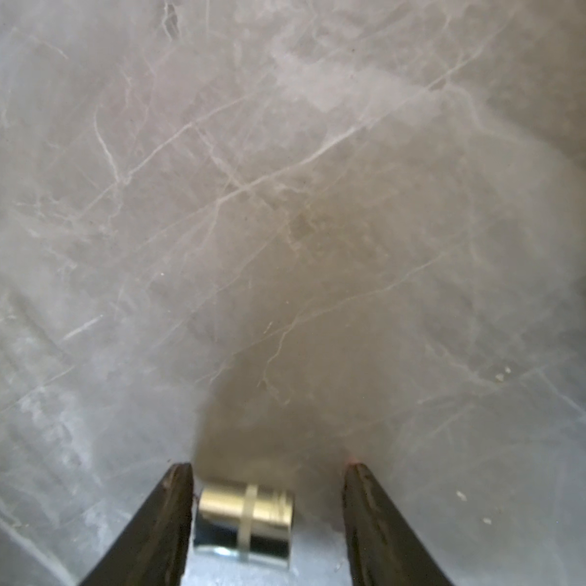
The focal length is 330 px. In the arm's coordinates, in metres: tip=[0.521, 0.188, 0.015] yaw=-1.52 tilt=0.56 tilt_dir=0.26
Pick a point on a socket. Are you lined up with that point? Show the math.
Socket: pixel (243, 516)
Where the gripper would land: (261, 474)
Offset right in the picture ≈ -0.003 m
Offset up in the picture ≈ -0.007 m
Picture right, in the arm's axes = (cos(yaw), sin(yaw)) = (cos(-1.52), sin(-1.52)) = (0.051, -0.999)
Picture up, in the arm's axes = (-sin(yaw), cos(yaw)) = (0.999, 0.051)
Move = offset right × picture right + offset up × picture up = -0.003 × (0.051, -0.999) + (-0.007) × (0.999, 0.051) = (-0.007, 0.003) m
New position = tip + move = (0.521, 0.188) + (-0.007, 0.003) = (0.514, 0.191) m
Distance to move = √((-0.007)² + 0.003²) = 0.008 m
Lined up (within 0.02 m)? 0.008 < 0.02, so yes
